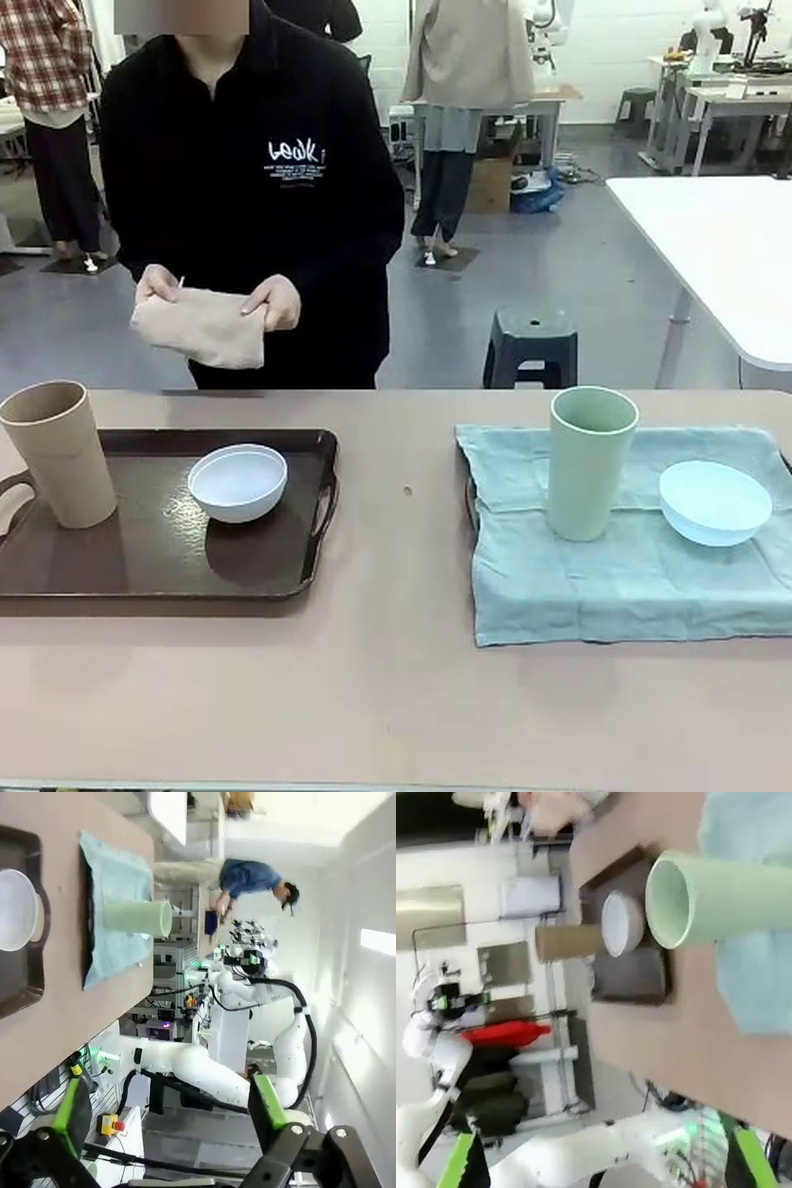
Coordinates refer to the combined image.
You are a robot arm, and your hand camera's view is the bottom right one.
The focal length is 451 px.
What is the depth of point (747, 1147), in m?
0.125
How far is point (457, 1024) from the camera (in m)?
1.057
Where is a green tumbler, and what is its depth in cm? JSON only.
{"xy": [725, 900], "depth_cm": 38.7}
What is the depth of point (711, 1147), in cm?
98.9
